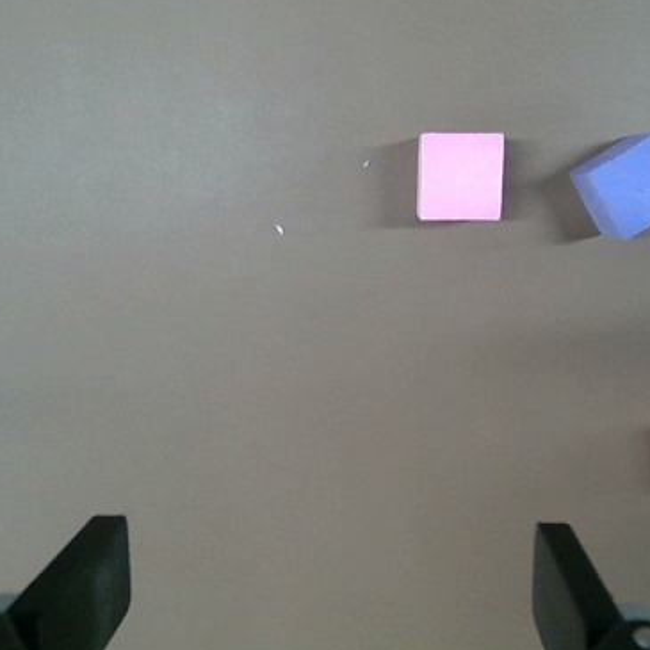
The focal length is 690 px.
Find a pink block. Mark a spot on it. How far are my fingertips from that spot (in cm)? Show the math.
Where the fingertips would meet: at (332, 557), depth ~ 16.4 cm
Pink block: at (460, 164), depth ~ 50.2 cm
Forward = object depth - fingertip depth = 50.2 - 16.4 = 33.8 cm
Right of the fingertips ~ 7.2 cm
Down from the fingertips ~ -15.8 cm
Distance = sqrt(forward**2 + right**2 + down**2) = sqrt(33.8**2 + 7.2**2 + (-15.8)**2) = 38.0 cm
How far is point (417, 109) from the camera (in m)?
0.554
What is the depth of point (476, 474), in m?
0.604
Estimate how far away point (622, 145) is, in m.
0.534
